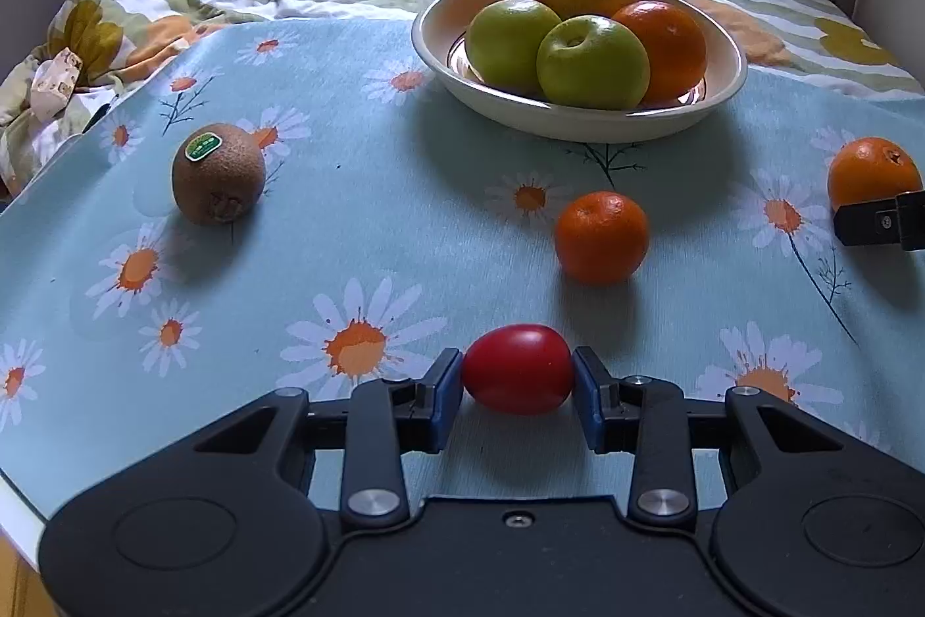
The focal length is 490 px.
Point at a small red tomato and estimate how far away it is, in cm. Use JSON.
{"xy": [517, 370], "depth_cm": 13.5}
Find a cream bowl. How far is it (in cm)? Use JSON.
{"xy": [724, 90], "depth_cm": 22.5}
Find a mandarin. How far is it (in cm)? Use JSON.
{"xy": [600, 238], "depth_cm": 17.5}
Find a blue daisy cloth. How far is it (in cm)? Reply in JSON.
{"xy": [369, 215], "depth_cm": 21.3}
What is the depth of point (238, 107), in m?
0.269
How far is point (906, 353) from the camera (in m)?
0.169
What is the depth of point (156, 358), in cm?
16.0
